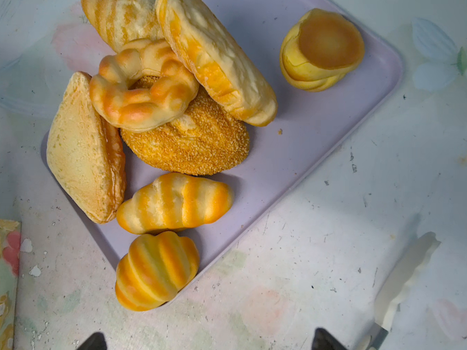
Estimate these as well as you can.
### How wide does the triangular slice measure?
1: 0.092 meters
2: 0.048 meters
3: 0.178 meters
1

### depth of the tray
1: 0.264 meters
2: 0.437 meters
1

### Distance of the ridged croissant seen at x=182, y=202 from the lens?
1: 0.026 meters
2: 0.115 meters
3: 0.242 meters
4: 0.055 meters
3

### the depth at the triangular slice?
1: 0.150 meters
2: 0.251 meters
2

